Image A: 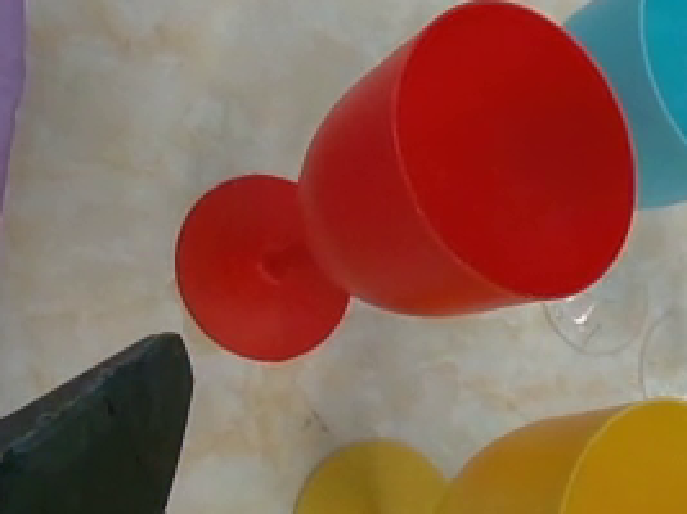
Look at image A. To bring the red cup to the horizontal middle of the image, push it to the left.
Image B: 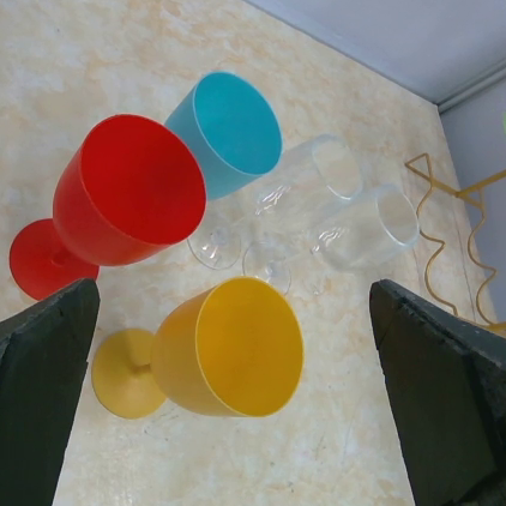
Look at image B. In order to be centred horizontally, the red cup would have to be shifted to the right.
